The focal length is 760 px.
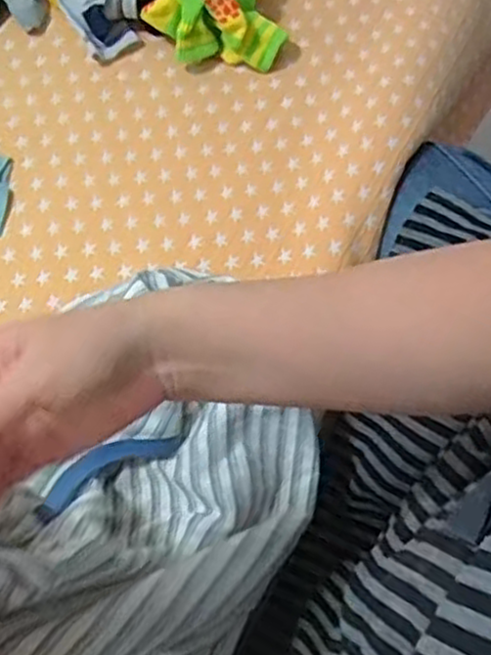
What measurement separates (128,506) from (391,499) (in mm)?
211

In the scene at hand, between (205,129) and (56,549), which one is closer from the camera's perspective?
(56,549)

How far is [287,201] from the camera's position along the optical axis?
0.704 metres

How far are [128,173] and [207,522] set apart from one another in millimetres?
335

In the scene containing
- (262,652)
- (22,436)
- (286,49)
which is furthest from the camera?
(286,49)

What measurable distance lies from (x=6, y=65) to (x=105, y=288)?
11.20 inches

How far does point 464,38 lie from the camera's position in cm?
79.8

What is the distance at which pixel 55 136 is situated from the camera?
738mm

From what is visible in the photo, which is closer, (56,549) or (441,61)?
(56,549)

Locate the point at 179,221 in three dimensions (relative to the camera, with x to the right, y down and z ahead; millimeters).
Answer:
(-62, -99, 705)

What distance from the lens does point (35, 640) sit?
1.471 ft

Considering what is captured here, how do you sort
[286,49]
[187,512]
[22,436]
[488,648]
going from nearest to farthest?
1. [488,648]
2. [22,436]
3. [187,512]
4. [286,49]

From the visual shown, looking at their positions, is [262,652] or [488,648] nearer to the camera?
[488,648]

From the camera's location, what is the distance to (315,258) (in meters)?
0.678

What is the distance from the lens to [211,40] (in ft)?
2.460

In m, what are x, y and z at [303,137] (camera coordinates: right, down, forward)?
(0.056, -0.183, 0.724)

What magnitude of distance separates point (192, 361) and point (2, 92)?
1.688 feet

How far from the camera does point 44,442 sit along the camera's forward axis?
0.385m

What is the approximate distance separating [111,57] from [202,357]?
507 mm

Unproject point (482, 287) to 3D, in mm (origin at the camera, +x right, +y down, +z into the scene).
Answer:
(116, -20, 376)

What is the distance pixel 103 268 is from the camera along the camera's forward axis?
0.694 metres

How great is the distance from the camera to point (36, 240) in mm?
702

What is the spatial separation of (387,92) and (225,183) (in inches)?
6.99
